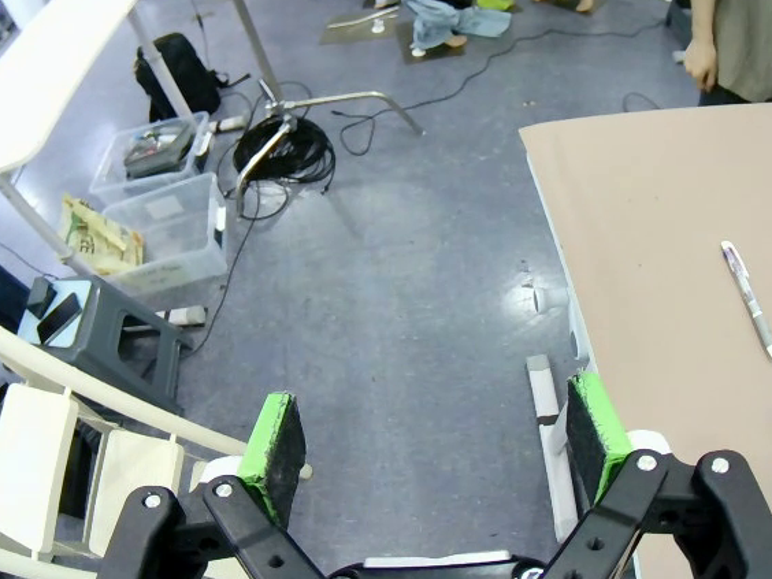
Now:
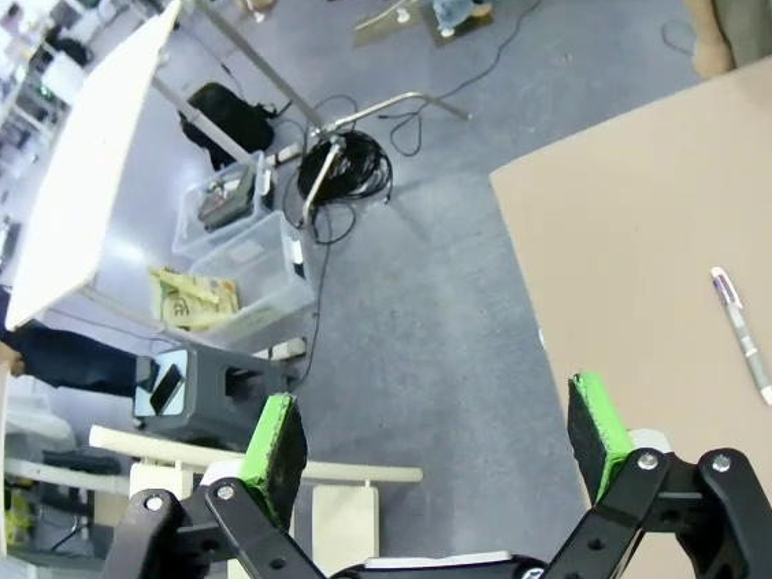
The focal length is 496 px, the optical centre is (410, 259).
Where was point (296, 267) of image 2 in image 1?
[216, 233]
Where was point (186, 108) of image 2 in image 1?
[149, 48]
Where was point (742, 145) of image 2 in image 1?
[746, 158]
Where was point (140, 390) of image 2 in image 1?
[28, 314]
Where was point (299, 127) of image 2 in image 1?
[247, 103]
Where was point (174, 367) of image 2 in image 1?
[73, 296]
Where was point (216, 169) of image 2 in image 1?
[153, 120]
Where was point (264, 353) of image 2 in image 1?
[161, 315]
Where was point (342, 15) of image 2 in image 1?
[316, 12]
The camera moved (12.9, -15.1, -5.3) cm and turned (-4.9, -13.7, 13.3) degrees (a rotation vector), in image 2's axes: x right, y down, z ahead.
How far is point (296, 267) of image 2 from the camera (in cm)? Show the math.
Match in image 1: (216, 233)
Lens distortion: too large to triangulate
Estimated depth: about 181.0 cm
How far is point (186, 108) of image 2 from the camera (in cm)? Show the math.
Match in image 1: (149, 48)
Lens distortion: too large to triangulate
Estimated depth: about 194.0 cm
